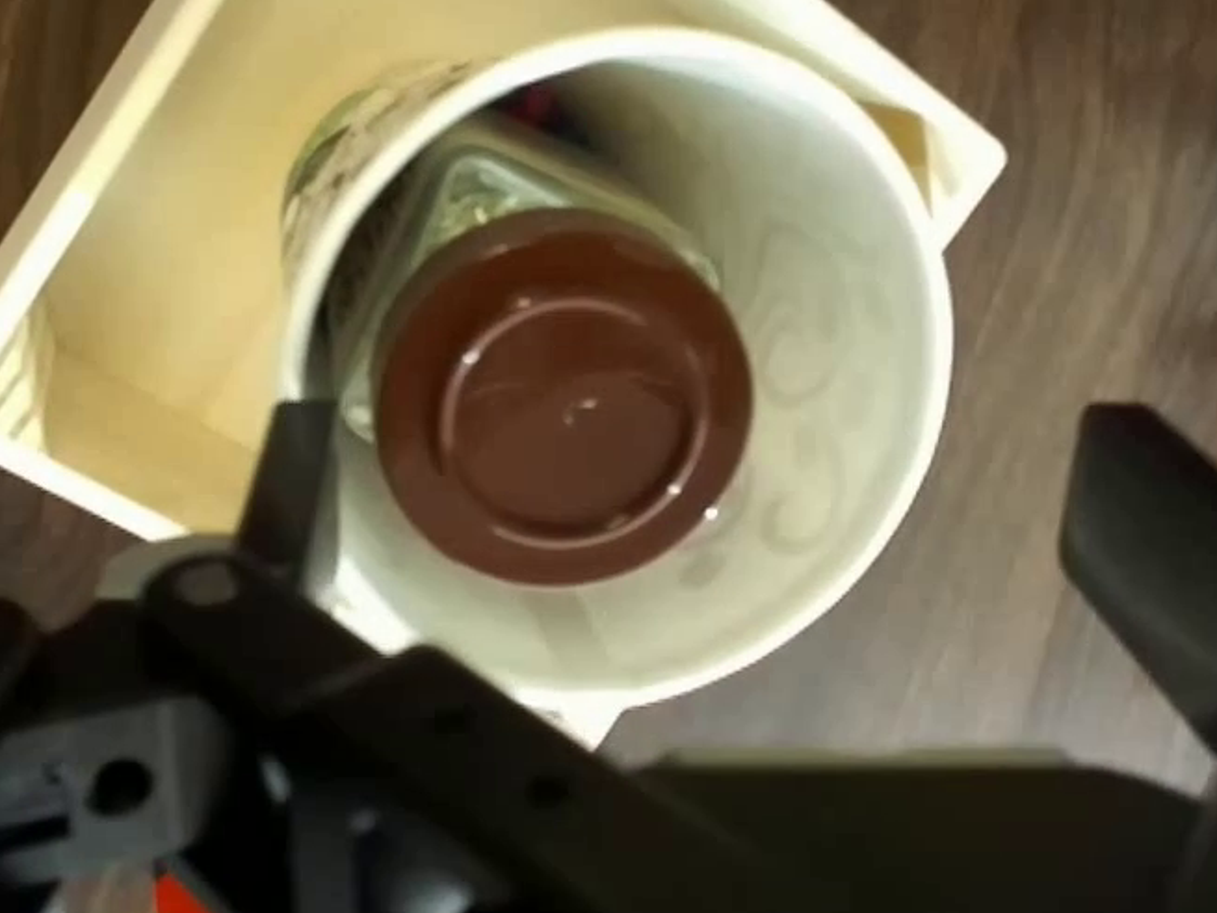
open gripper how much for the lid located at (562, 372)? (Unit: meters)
0.044 m

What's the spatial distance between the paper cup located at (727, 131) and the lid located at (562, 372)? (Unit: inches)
2.5 in

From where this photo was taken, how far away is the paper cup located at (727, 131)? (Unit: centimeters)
20.1 cm

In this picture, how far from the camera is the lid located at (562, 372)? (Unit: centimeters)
15.5 cm

